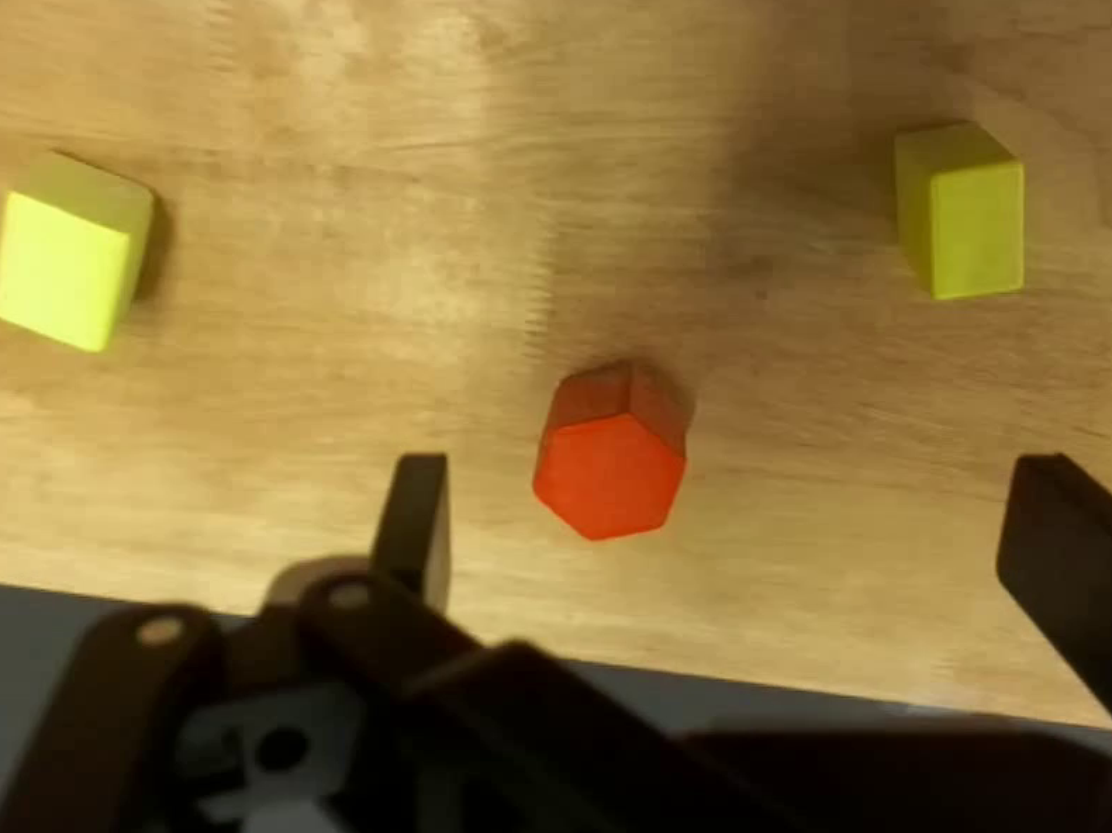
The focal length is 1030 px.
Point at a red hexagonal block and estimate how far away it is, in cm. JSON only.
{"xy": [613, 438], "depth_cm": 24.7}
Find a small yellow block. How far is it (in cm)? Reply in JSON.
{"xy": [75, 208], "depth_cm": 23.8}
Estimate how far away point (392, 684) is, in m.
0.098
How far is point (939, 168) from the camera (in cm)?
20.8
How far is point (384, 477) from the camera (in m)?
0.294
